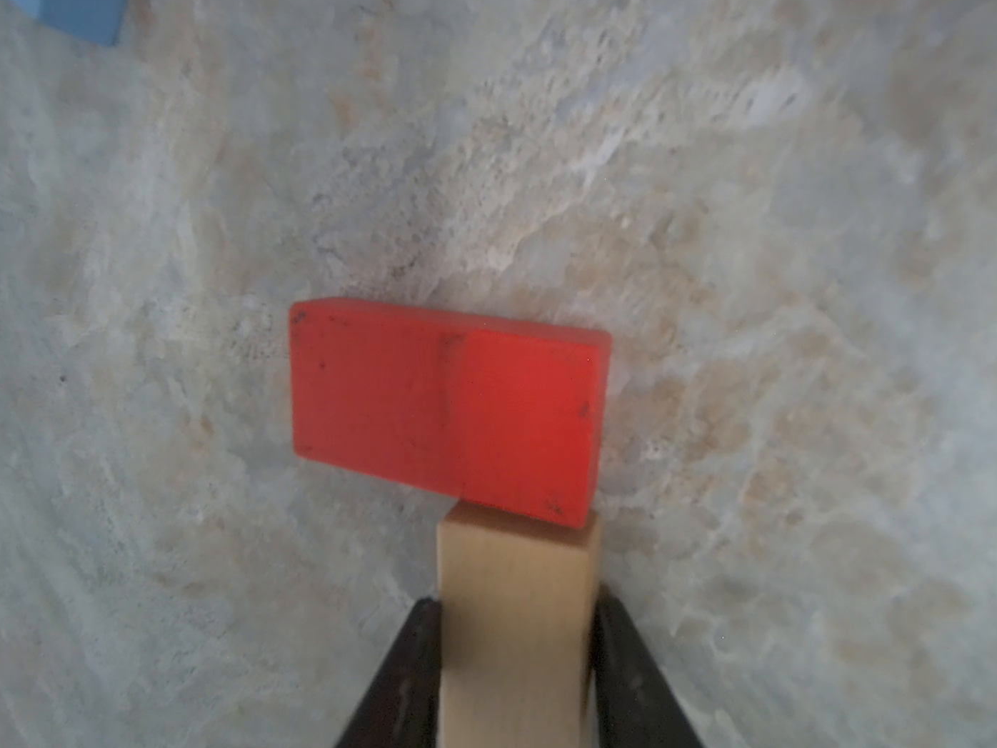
### how far forward along the tool axis is the red block at (449, 406) relative to the finger tips
approximately 8 mm

### If the end effector should aim straight at the red block at (449, 406), what in-plane move is needed?
left by 13 mm, then up by 41 mm

